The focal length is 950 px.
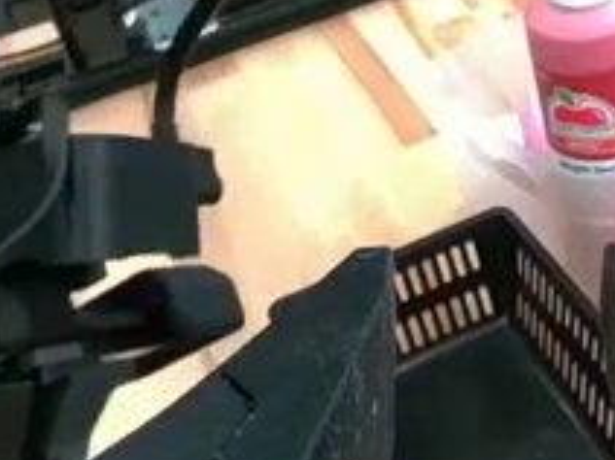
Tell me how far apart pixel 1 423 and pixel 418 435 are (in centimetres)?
18.5

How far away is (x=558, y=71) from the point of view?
0.355 m

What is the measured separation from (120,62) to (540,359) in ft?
1.418

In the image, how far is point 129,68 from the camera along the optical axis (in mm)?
715

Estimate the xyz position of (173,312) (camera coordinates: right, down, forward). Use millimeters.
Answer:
(-42, 26, 319)

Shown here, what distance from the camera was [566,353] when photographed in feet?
1.240

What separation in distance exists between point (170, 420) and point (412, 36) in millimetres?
625

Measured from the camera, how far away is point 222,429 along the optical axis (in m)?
0.068

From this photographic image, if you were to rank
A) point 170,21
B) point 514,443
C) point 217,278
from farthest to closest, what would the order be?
point 170,21
point 514,443
point 217,278

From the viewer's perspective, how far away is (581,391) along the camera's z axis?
14.66 inches

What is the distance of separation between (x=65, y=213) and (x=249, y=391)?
0.179 metres

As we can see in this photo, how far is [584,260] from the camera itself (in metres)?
0.411

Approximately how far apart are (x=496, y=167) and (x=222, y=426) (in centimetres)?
38.1

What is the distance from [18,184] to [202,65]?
1.590 ft

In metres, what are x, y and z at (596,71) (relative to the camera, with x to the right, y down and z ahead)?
(0.109, -0.060, 0.348)

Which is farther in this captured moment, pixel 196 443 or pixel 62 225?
pixel 62 225

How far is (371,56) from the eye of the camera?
0.663 metres

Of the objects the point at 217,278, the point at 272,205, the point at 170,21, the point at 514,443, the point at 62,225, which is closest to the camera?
the point at 62,225

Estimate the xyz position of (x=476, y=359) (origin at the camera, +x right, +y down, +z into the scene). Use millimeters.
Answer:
(74, 56, 417)

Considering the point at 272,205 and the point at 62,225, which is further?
the point at 272,205

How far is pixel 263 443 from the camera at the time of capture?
0.217 ft

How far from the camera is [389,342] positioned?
0.094m
